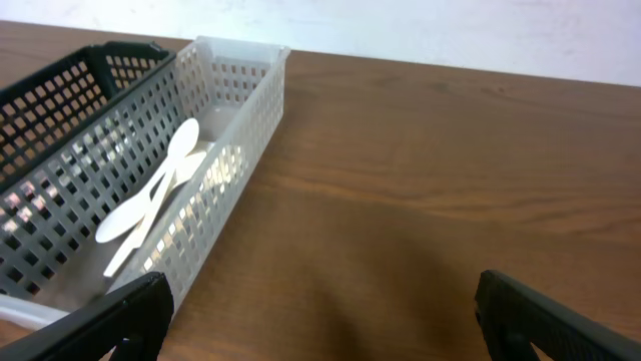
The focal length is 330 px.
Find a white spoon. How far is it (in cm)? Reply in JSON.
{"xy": [125, 216], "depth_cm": 29.6}
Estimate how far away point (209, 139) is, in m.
0.393
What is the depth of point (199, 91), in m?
0.411
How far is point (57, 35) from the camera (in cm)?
61.2
